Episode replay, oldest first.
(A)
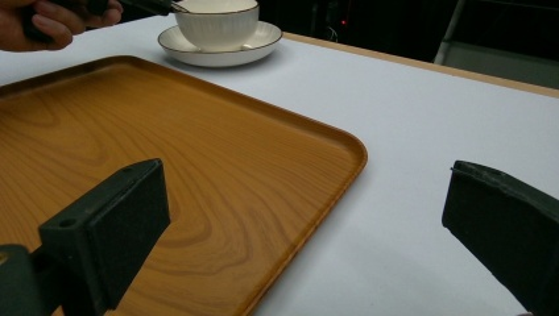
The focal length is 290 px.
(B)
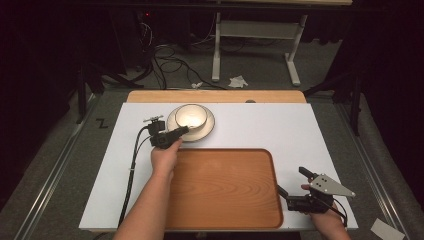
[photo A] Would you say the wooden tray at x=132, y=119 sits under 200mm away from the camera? No
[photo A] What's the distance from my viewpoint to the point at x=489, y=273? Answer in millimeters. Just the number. 174
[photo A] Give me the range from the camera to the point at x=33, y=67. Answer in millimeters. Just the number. 379
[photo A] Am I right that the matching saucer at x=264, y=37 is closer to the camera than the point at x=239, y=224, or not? No
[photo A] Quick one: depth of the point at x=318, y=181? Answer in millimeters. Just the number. 228
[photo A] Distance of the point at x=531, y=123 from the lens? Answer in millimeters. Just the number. 307
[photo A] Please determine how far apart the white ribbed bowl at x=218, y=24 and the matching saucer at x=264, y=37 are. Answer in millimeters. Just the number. 80
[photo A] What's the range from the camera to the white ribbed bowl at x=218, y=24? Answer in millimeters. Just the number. 384
